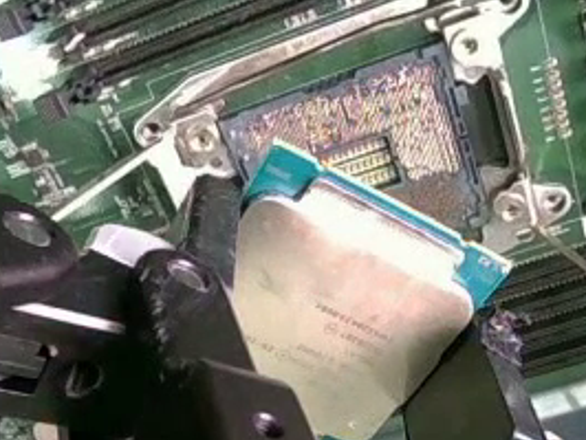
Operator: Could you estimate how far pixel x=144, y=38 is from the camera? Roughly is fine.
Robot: ~9 in.
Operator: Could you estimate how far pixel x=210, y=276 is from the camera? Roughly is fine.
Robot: ~5 in.
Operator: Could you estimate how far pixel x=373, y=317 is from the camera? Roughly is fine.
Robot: ~6 in.
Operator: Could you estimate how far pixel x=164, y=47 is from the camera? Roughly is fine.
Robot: ~9 in.
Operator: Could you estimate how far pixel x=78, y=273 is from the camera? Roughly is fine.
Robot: ~4 in.
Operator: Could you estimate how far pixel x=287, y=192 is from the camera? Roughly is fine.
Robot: ~6 in.
